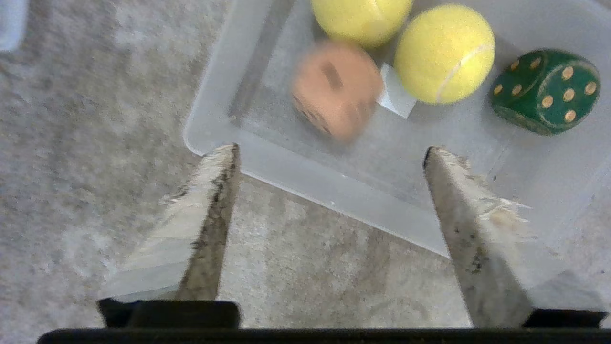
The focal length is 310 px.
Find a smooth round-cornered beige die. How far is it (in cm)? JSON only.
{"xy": [338, 84], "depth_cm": 22.3}
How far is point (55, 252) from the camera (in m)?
0.292
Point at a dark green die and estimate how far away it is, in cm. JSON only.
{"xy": [546, 89], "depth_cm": 23.0}
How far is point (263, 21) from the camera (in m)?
0.256
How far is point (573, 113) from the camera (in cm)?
23.6
